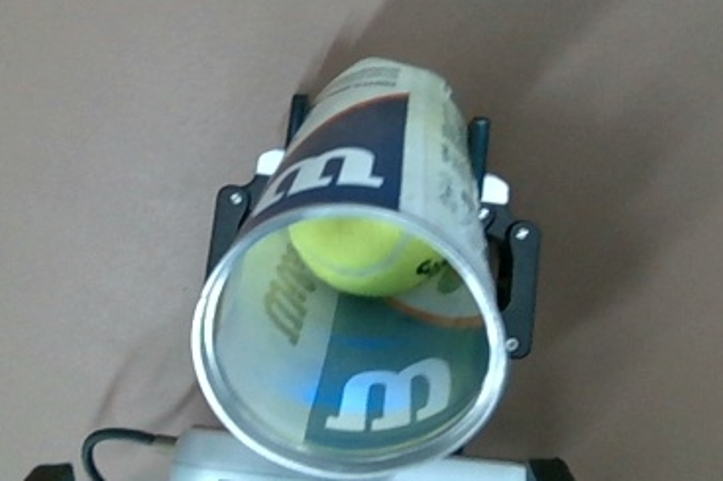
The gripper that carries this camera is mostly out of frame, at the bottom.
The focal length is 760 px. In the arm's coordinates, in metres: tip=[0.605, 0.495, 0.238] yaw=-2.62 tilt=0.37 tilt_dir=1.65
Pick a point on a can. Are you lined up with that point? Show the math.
Can: pixel (340, 385)
Spot straight below the gripper: (360, 265)
Gap right in the picture ≈ -0.001 m
Gap up in the picture ≈ -0.021 m
Picture right, in the arm's axes = (cos(yaw), sin(yaw)) = (cos(-2.62), sin(-2.62)) = (-0.867, -0.498)
Picture up, in the arm's axes = (-sin(yaw), cos(yaw)) = (0.498, -0.867)
Move = gap right × picture right + gap up × picture up = -0.001 × (-0.867, -0.498) + (-0.021) × (0.498, -0.867) = (-0.010, 0.019) m
Goal = tip + move = (0.605, 0.495) + (-0.010, 0.019) = (0.595, 0.514) m
Distance to move = √((-0.010)² + 0.019²) = 0.021 m
Lined up (within 0.02 m)? 0.021 ≥ 0.02, so no
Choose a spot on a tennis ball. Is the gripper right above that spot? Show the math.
Tennis ball: pixel (350, 258)
Spot straight below the gripper: (360, 265)
Gap right in the picture ≈ -0.003 m
Gap up in the picture ≈ 0.003 m
Picture right, in the arm's axes = (cos(yaw), sin(yaw)) = (cos(-2.62), sin(-2.62)) = (-0.867, -0.498)
Picture up, in the arm's axes = (-sin(yaw), cos(yaw)) = (0.498, -0.867)
Move = gap right × picture right + gap up × picture up = -0.003 × (-0.867, -0.498) + 0.003 × (0.498, -0.867) = (0.004, -0.001) m
Goal = tip + move = (0.605, 0.495) + (0.004, -0.001) = (0.609, 0.494) m
Distance to move = √(0.004² + (-0.001)²) = 0.004 m
Lined up (within 0.02 m)? 0.004 < 0.02, so yes
